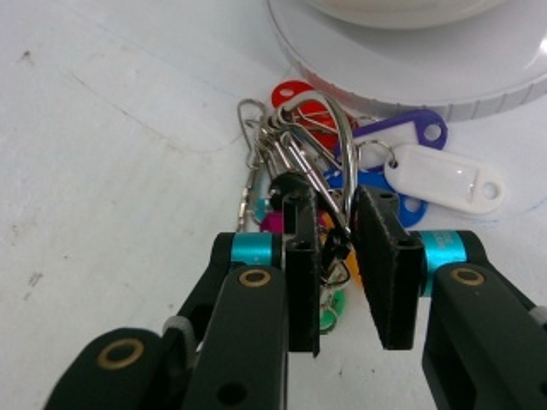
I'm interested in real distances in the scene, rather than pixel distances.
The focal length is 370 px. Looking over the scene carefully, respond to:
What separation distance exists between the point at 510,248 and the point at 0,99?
0.970ft

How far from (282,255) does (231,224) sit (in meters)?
0.10

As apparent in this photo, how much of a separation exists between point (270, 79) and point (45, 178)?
0.458 ft

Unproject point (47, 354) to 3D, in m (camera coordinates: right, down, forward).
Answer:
(-0.111, 0.074, 0.191)

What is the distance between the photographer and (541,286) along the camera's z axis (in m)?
0.13

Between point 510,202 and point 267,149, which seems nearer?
point 510,202

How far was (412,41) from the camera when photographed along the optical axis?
0.503 feet

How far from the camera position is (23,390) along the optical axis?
0.19 m

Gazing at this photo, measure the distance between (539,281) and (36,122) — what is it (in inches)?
10.66

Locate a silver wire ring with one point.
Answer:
(339, 168)

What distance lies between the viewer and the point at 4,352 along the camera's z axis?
0.20m

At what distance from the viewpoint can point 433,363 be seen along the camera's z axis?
70 mm

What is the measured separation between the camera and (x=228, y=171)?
18.2cm

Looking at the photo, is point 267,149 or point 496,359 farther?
point 267,149

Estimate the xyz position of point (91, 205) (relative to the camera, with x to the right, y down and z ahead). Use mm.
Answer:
(-96, 0, 203)

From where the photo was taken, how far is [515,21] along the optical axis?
0.14m

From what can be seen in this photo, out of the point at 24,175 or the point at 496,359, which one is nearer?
the point at 496,359

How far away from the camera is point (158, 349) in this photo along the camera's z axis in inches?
2.21
